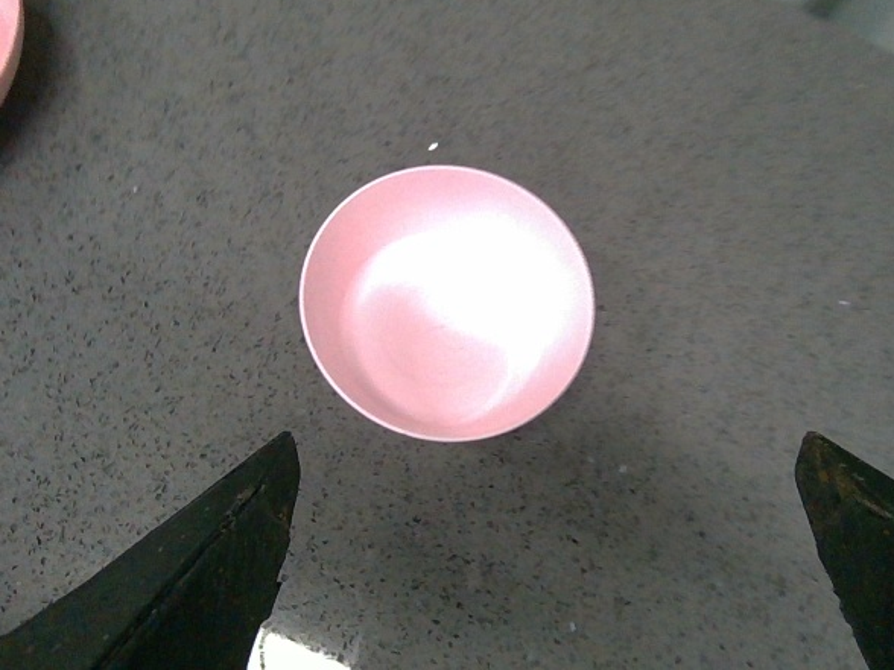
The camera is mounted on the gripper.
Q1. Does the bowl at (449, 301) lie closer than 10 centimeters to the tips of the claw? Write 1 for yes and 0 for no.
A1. 0

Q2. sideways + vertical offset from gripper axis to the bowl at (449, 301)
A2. 2.7 centimeters left; 7.2 centimeters down

